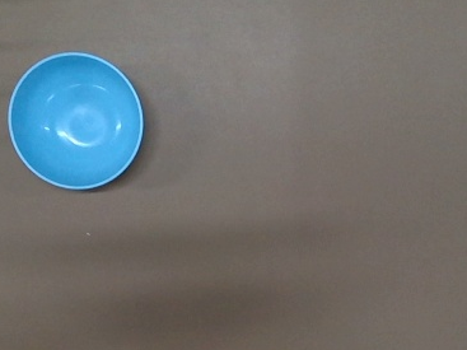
how wide the blue bowl is? Use a full sentence. The blue bowl is approximately 136 mm in width.
Say the depth of the blue bowl. Use a full sentence. Looking through the camera, the blue bowl is about 533 mm away.
